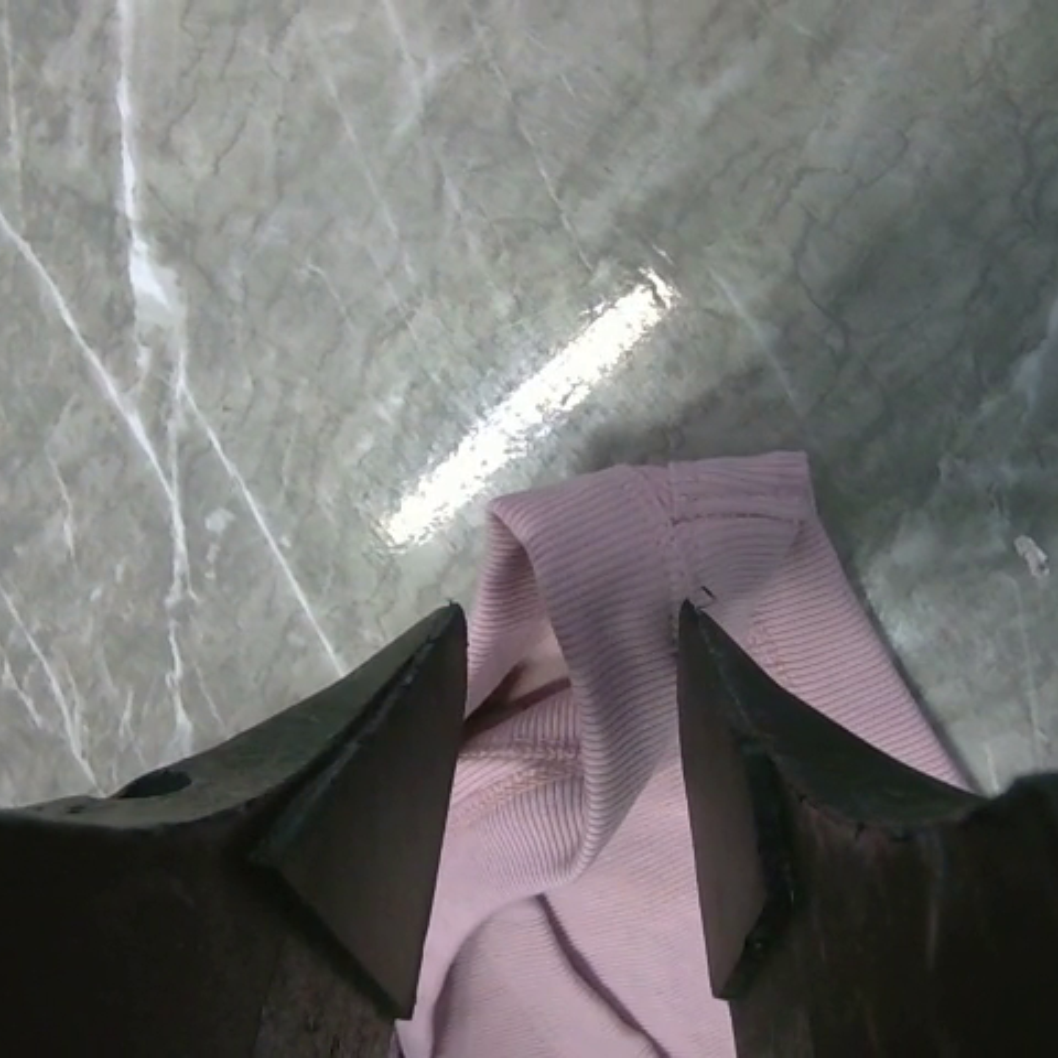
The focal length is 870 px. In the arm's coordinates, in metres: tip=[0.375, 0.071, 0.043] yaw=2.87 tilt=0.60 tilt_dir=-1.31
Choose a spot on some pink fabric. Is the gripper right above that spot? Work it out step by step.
Pink fabric: pixel (565, 946)
Spot straight below the gripper: (568, 631)
Gap right in the image: about -0.014 m
Gap up in the image: about -0.109 m
Image right, in the arm's axes = (cos(yaw), sin(yaw)) = (cos(2.87), sin(2.87)) = (-0.963, 0.268)
Image up, in the arm's axes = (-sin(yaw), cos(yaw)) = (-0.268, -0.963)
Move = gap right * image right + gap up * image up = -0.014 * (-0.963, 0.268) + (-0.109) * (-0.268, -0.963) = (0.043, 0.101) m
Target = tip + move = (0.375, 0.071) + (0.043, 0.101) = (0.418, 0.172) m
Distance to move = sqrt(0.043^2 + 0.101^2) = 0.110 m
Lined up (within 0.02 m)? 0.110 >= 0.02, so no
